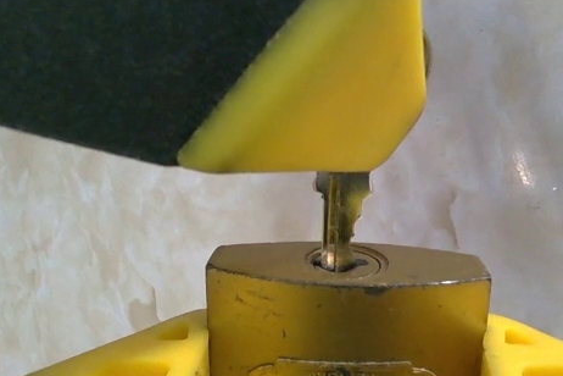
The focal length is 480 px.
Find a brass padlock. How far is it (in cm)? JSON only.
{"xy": [357, 359], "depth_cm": 7.2}
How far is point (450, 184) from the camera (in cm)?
21.1
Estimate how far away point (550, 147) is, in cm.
19.4
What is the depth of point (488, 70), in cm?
20.4
